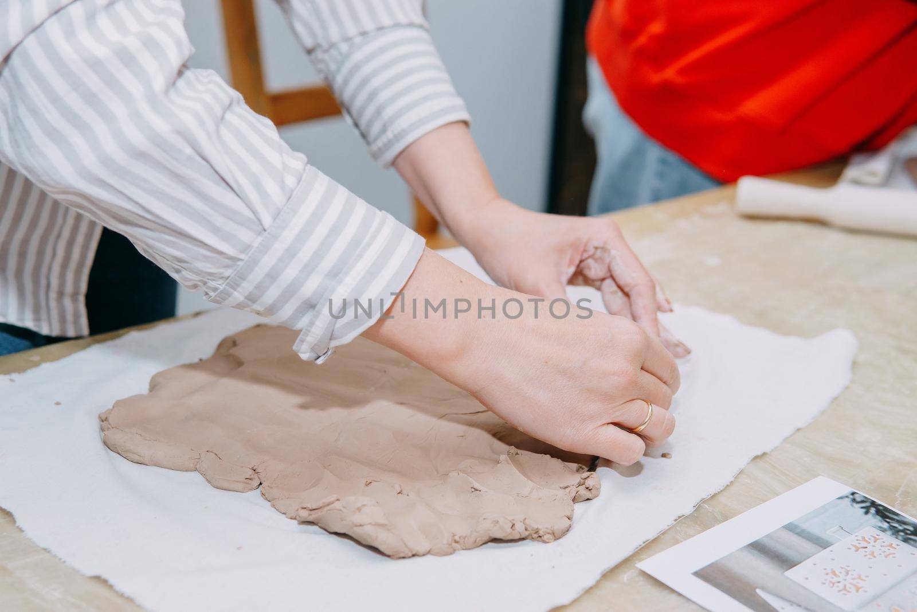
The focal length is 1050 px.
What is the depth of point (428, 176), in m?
0.78
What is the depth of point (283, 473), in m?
0.62
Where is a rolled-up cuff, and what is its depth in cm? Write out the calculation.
Location: (324, 267)
Edge pixels: (221, 304), (403, 225)
Apparent span = √((403 - 221)² + (304 - 225)²) = 198 px
True span ≈ 10.5 cm
Depth = focal length · true span / apparent span = 1050 · 10.5 / 198 = 55.7 cm
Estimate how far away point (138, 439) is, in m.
0.64
